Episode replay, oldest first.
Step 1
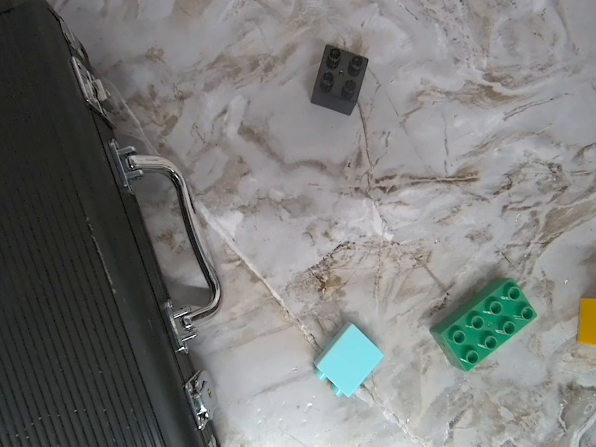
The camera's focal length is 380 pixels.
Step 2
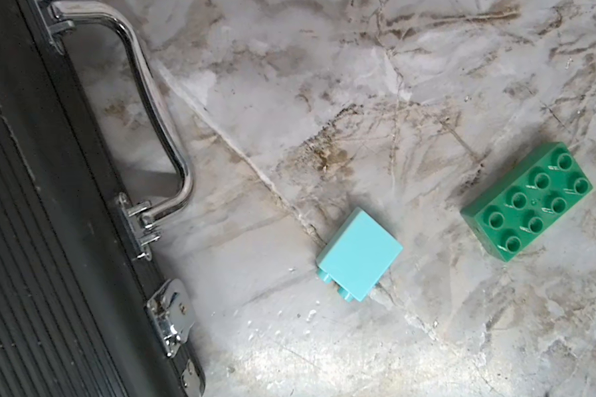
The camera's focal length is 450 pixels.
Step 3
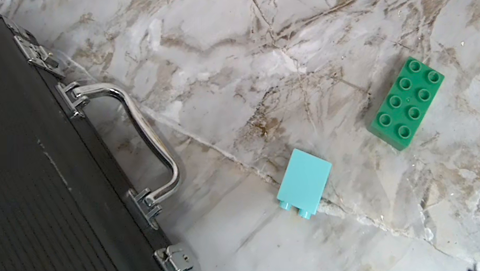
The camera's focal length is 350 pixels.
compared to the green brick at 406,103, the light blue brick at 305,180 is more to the left in this shot.
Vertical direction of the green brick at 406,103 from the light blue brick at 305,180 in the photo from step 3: up
